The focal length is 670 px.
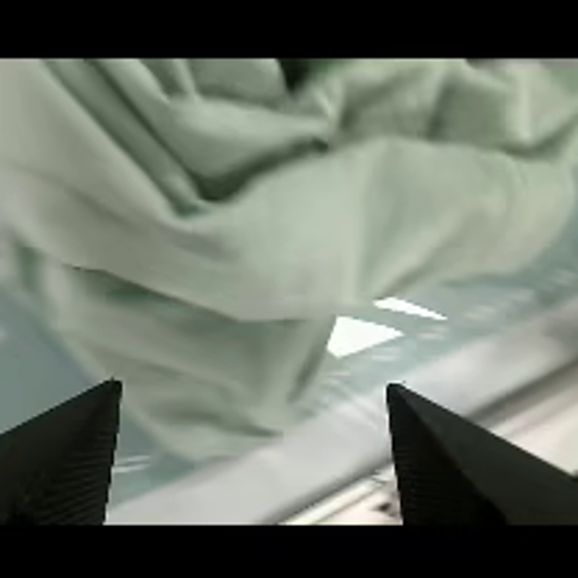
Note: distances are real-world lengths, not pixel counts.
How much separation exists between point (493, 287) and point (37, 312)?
0.25 meters

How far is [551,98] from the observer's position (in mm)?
369

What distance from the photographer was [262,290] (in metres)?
0.29

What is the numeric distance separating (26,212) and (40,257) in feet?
0.06

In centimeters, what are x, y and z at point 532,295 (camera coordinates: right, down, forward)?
(14.5, 0.4, 40.5)

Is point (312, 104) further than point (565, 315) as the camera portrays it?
No

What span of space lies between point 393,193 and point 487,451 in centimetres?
24.2

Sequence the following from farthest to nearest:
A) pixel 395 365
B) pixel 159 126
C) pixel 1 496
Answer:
pixel 395 365
pixel 159 126
pixel 1 496

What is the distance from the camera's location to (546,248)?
0.40 meters

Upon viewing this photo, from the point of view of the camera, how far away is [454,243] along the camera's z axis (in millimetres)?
356

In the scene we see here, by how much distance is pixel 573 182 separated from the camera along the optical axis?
15.58 inches

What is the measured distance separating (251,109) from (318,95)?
0.110ft

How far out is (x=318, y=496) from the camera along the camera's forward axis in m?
0.35

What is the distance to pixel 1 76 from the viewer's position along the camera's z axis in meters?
0.22

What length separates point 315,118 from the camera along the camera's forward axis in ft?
0.96

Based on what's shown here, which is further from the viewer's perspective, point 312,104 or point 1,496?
point 312,104

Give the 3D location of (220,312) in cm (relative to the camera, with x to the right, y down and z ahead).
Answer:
(-3.0, 1.0, 29.0)

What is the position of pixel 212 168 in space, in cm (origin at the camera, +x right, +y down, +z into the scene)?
(-3.1, -5.0, 27.3)

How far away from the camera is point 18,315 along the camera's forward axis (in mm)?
241

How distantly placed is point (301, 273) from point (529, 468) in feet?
0.71

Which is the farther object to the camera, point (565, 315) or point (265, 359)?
point (565, 315)

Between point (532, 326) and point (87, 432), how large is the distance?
0.36m

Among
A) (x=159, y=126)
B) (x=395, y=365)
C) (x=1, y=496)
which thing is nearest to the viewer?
(x=1, y=496)
